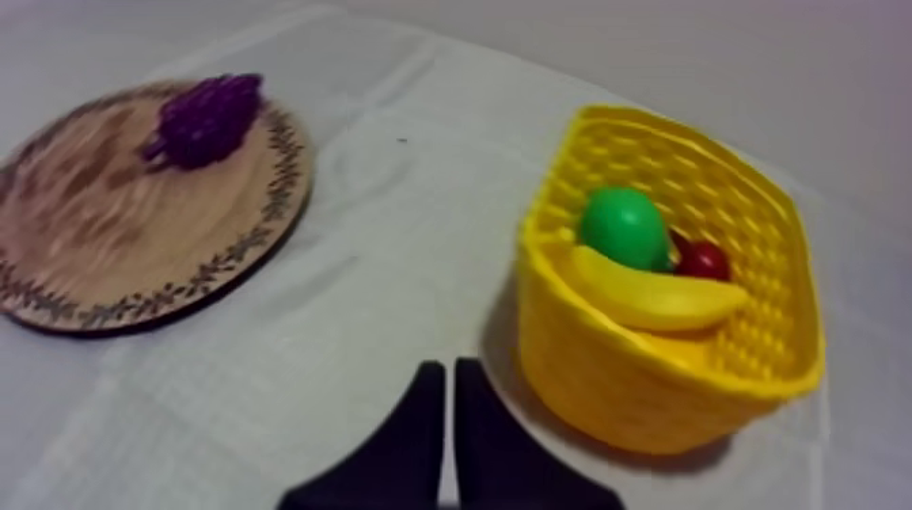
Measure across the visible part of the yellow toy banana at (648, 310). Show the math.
Actual size ≈ 3.8 cm
Opposite edges: (644, 329), (658, 275)
Apparent size = √((658 − 644)² + (329 − 275)²) = 56 px
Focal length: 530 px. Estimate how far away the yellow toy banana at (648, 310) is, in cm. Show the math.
Depth = focal length × actual size / apparent size = 530 × 3.8 / 56 = 36.0 cm
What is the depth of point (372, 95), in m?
0.504
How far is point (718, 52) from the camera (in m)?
0.542
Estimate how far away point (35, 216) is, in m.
0.314
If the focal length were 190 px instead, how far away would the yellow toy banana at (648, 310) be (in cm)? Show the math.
Depth = focal length × actual size / apparent size = 190 × 3.8 / 56 = 12.9 cm
